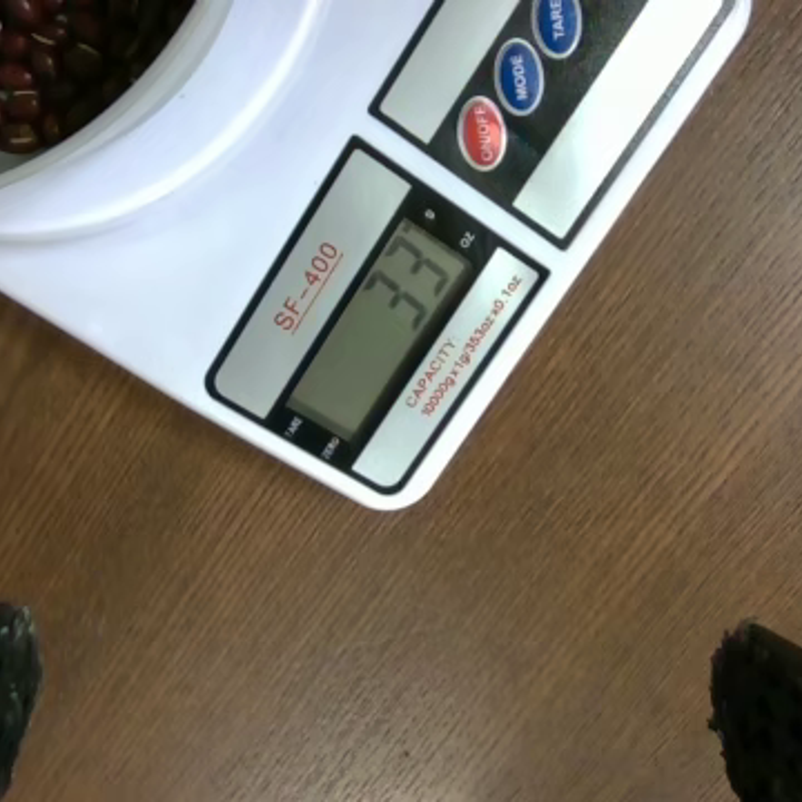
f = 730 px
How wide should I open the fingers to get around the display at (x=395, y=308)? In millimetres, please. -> It's about 18 millimetres across.
